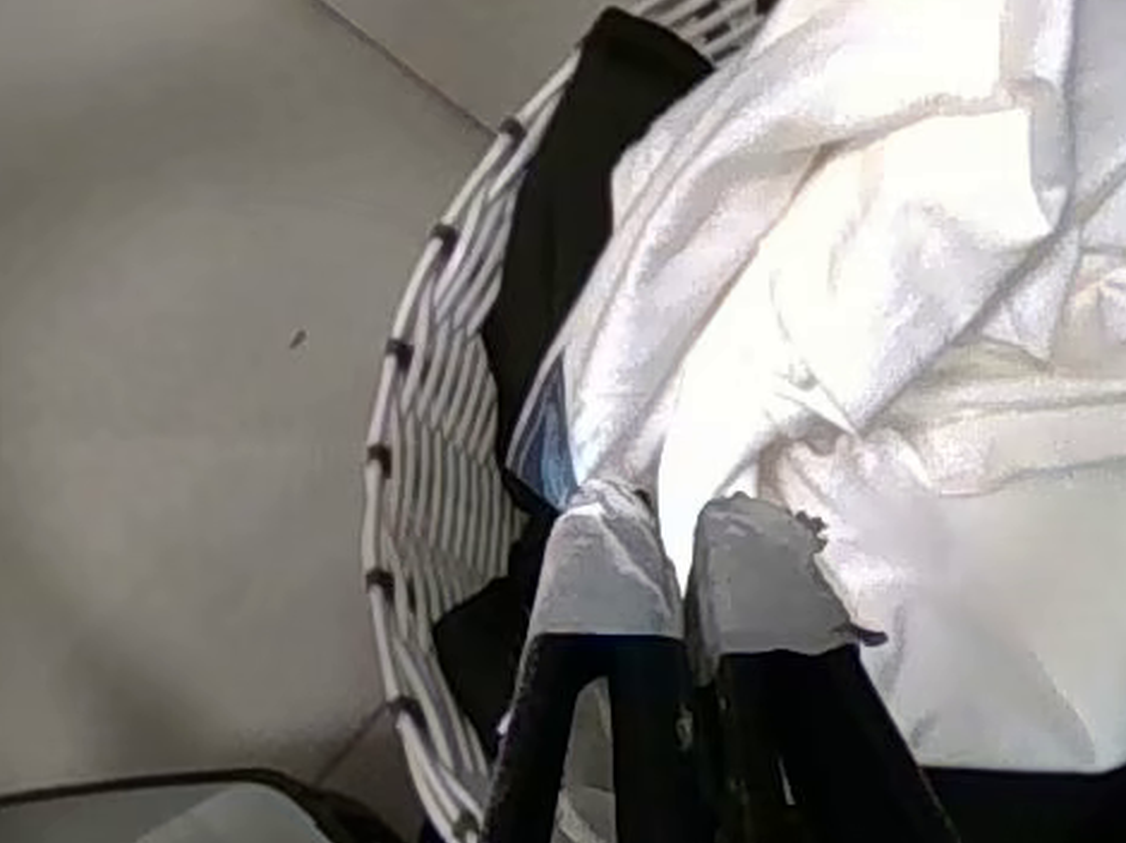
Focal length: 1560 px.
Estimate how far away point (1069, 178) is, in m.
0.30
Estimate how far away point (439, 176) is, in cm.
90.2
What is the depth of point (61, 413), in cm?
95.4
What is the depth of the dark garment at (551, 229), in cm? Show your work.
Physical size ≈ 12.0 cm
Edge pixels: (487, 347), (662, 28)
Size in the image = sqrt((662 - 487)^2 + (347 - 28)^2) = 364 px
Depth = focal length * physical size / size in the image = 1560 * 12.0 / 364 = 51.4 cm
